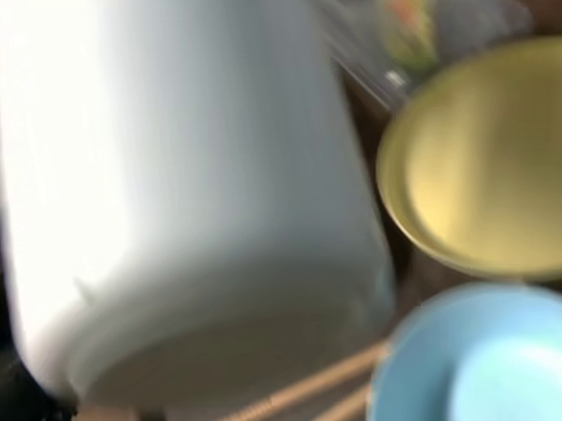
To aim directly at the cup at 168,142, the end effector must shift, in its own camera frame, up.
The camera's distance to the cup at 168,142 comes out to 75 mm.
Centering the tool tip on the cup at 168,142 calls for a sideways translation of 22 mm left.
